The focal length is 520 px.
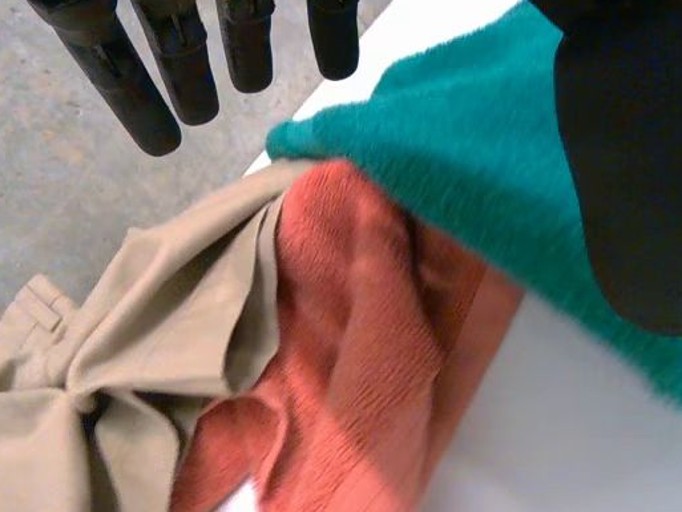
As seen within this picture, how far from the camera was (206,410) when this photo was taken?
0.232 meters

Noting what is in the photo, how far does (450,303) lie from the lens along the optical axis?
0.688 ft

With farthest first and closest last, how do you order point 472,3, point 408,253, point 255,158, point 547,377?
point 255,158 → point 472,3 → point 408,253 → point 547,377

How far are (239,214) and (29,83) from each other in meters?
0.356

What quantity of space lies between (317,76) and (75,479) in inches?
19.43

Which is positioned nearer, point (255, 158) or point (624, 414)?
point (624, 414)

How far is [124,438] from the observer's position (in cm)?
22.8

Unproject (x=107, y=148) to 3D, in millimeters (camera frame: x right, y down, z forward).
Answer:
(-235, -108, 526)

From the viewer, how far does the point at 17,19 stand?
46.6cm

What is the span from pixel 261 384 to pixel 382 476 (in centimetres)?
7.8

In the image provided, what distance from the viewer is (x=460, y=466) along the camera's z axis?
0.562ft

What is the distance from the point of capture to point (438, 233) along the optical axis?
22.9 cm

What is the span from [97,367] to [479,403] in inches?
5.85

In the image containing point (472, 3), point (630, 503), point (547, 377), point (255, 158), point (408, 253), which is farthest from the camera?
point (255, 158)

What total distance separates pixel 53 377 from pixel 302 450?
0.123m

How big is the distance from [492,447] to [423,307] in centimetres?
5.8

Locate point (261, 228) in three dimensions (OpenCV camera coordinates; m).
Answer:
(-0.038, -0.013, 0.249)

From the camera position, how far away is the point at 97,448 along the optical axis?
0.753ft

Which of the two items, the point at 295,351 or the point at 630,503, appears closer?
the point at 630,503

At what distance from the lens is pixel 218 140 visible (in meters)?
0.570

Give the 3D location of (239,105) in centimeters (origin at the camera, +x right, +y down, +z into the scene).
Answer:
(-11.0, -16.3, 56.9)

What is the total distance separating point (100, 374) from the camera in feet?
0.673

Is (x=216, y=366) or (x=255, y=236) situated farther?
(x=255, y=236)
